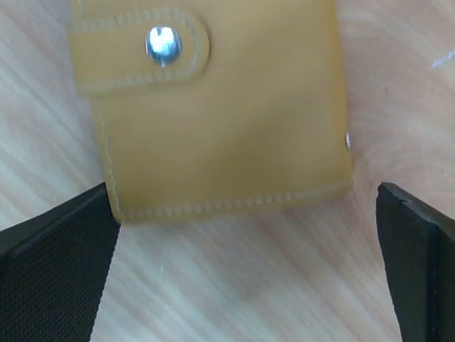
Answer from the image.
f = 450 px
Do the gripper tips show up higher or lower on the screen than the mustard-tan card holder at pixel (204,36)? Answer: lower
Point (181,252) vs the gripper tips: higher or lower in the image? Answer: lower
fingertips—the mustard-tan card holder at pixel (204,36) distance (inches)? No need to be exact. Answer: roughly 2 inches
